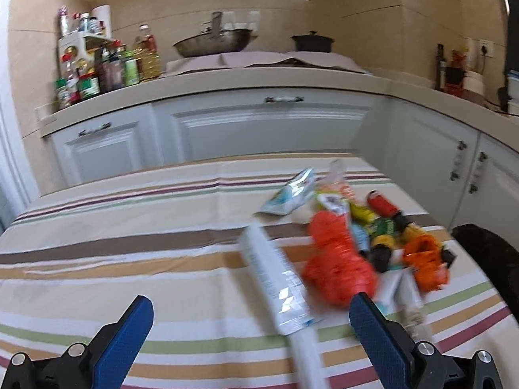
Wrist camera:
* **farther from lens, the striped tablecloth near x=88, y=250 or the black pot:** black pot
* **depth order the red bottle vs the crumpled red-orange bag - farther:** red bottle
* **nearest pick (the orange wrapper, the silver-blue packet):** orange wrapper
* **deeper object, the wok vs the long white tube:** wok
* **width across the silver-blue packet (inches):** 1.3
